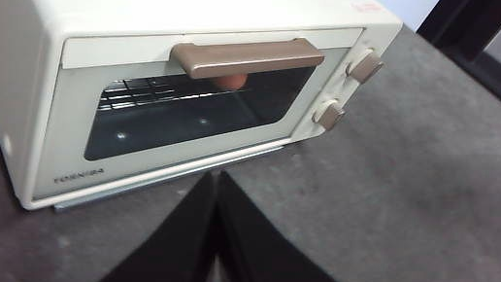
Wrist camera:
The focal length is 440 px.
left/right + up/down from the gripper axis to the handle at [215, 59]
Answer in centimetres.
0.2 centimetres to the left, 2.4 centimetres down

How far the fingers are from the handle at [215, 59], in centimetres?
18.5 centimetres

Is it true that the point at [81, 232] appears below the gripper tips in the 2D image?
yes

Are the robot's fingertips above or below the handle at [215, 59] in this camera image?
below

